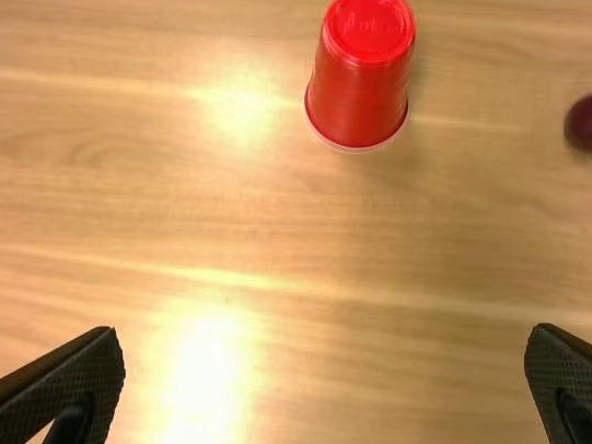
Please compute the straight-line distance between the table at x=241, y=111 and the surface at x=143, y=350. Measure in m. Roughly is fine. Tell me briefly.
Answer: 0.22 meters or so.
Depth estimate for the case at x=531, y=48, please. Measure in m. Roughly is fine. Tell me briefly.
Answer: I don't see the case anywhere in the frame.
